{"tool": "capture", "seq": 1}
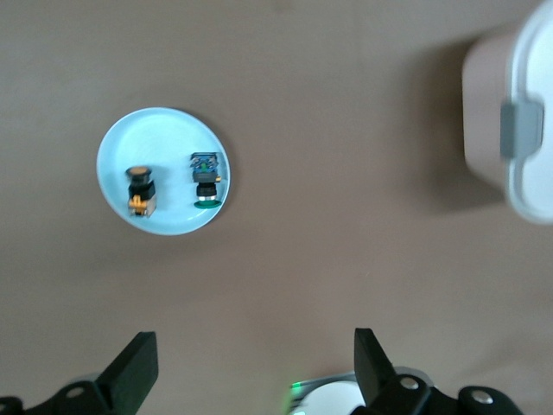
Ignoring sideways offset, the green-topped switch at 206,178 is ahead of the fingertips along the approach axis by 0.313 m.
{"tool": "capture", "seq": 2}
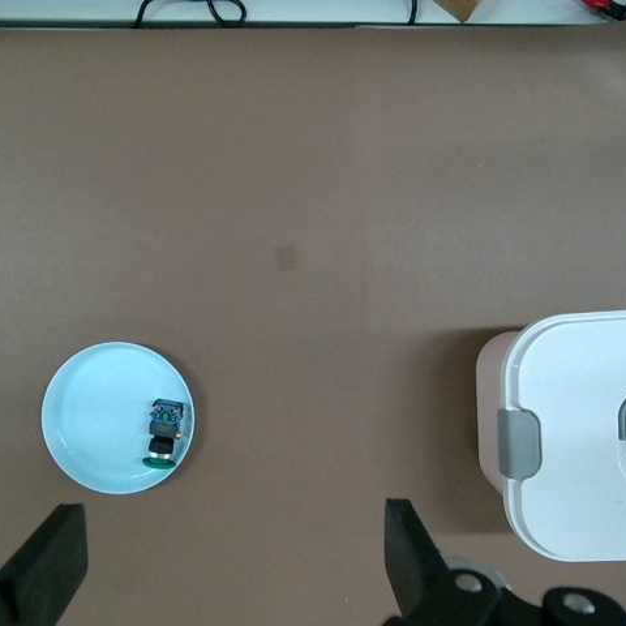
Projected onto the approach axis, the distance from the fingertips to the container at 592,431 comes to 0.298 m.
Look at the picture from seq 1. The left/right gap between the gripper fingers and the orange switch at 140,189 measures 0.183 m left.
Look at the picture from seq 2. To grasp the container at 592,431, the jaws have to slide right.
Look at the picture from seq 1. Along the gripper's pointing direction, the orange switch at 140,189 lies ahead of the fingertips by 0.305 m.
